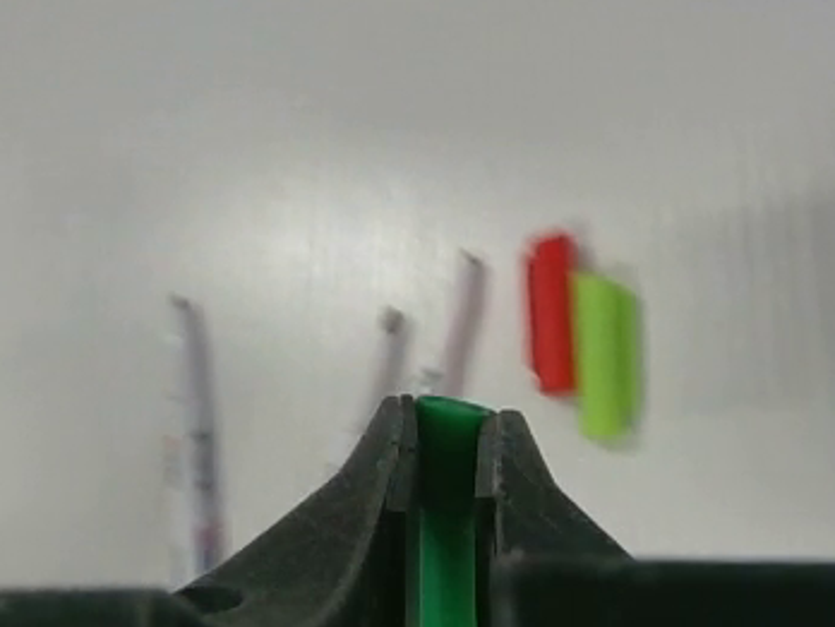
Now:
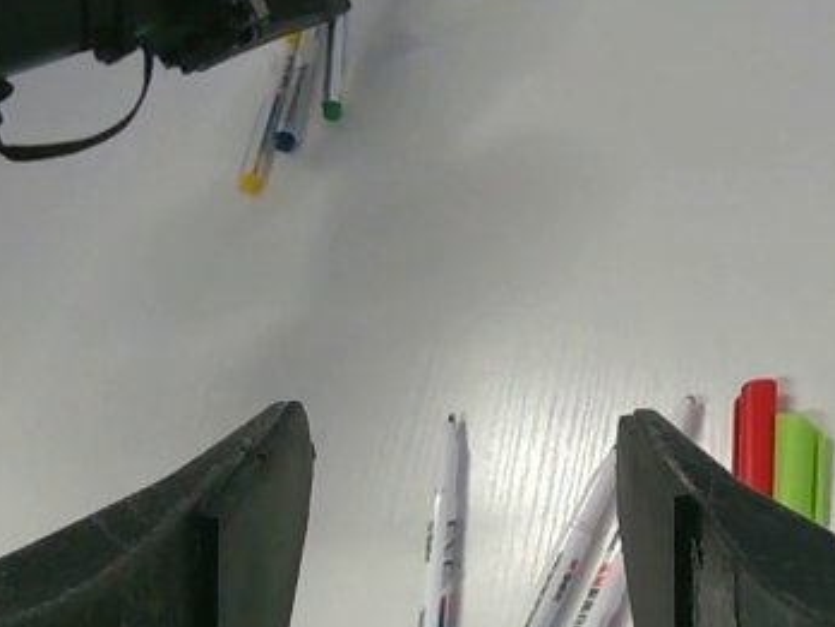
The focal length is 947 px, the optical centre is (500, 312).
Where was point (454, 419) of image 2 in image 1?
[186, 304]
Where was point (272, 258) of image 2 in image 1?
out of view
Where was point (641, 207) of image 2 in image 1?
[385, 6]
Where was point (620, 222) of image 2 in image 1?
[360, 27]
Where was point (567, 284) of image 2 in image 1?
[303, 114]
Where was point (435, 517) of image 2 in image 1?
[175, 431]
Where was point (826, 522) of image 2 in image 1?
[638, 396]
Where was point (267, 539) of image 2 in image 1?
on the gripper
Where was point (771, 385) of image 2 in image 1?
[564, 236]
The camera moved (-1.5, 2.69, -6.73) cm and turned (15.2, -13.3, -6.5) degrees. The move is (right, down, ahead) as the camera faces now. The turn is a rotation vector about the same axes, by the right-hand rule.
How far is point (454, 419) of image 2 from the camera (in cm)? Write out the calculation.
Match in image 1: (186, 304)
Lens distortion: small
Without the rotation = (186, 304) rotated by (-15.2, 13.3, 6.5) degrees = (400, 532)
Shift in y = 532 - 419 = 113 px
Pixels from centre = 532 - 312 = 220 px
Depth = (focal length · move down - pixels from centre · move ahead) / shift = (947 · 2.69 - 220 · (-6.73)) / 113 = (2547.43 - (-1480.6)) / 113 = 4028.03 / 113 = 35.6 cm
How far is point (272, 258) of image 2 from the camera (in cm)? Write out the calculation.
Match in image 1: out of view, so can't triangulate
Depth ≈ 47.3 cm
